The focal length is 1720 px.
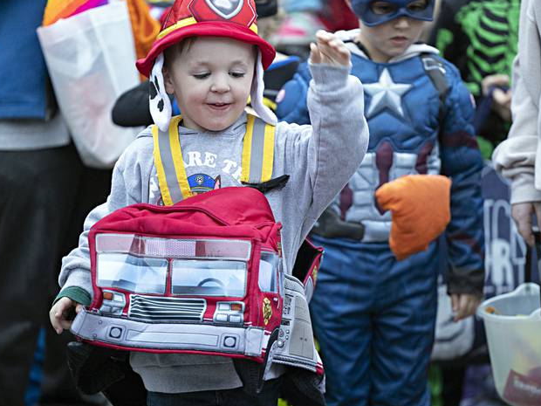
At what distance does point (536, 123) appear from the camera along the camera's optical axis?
543 centimetres

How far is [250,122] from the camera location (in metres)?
4.54

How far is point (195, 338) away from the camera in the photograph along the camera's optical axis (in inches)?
155

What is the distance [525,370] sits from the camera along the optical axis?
5705mm

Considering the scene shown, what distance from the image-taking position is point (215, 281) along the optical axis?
3.97 meters

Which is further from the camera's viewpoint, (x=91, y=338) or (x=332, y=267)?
(x=332, y=267)

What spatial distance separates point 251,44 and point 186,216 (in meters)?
0.60

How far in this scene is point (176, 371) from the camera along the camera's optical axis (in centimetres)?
431

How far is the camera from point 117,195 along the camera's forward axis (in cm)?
458

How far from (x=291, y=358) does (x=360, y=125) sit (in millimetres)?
624

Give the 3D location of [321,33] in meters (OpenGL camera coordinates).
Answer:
(0.12, 0.40, -4.06)

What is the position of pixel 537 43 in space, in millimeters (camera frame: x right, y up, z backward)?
(817, 489, -5280)

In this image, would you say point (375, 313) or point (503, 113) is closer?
point (375, 313)

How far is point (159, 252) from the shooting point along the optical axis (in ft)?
13.1

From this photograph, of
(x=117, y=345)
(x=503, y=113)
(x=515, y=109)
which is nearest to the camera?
(x=117, y=345)

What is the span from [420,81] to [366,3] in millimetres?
333

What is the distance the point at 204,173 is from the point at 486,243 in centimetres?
320

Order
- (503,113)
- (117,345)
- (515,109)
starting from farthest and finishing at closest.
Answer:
(503,113)
(515,109)
(117,345)

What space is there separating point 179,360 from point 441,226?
5.98 ft

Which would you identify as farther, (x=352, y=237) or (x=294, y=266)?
(x=352, y=237)

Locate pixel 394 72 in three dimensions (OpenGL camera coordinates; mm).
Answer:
(429, 449, -5947)

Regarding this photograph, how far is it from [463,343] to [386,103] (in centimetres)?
171

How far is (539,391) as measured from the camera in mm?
5679
